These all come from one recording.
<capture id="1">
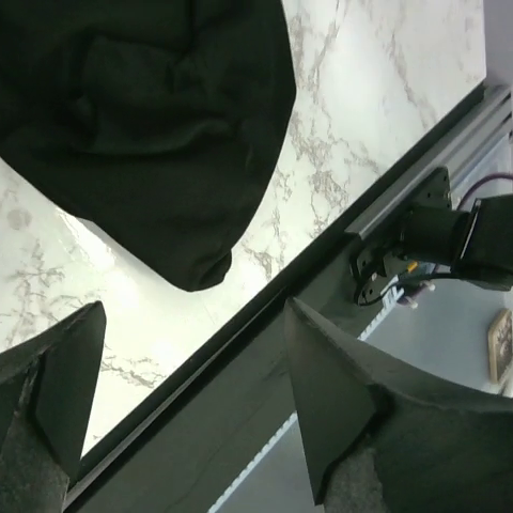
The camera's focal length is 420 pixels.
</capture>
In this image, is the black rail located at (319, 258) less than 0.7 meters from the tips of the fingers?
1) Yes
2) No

1) Yes

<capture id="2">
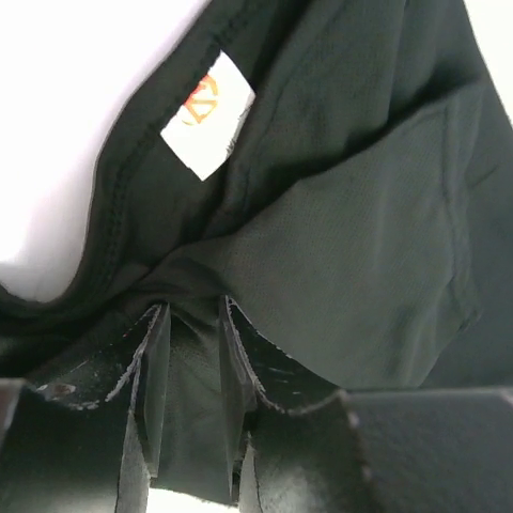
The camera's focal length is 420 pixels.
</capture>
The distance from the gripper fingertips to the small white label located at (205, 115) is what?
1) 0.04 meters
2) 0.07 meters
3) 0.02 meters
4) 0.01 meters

2) 0.07 meters

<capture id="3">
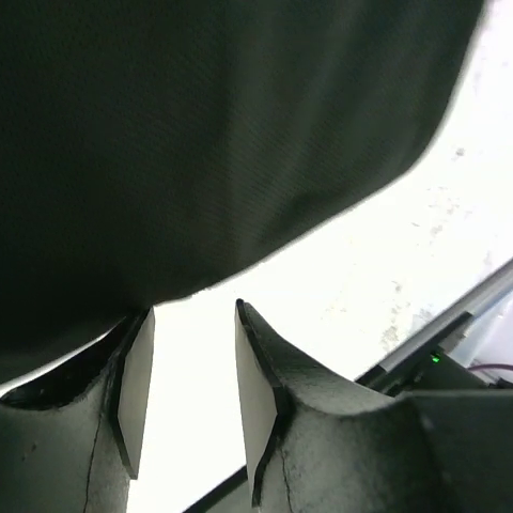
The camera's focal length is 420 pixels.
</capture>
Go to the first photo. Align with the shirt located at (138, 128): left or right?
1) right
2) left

2) left

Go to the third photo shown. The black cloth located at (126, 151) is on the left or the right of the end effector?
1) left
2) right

1) left

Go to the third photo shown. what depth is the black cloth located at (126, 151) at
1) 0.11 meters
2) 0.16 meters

1) 0.11 meters

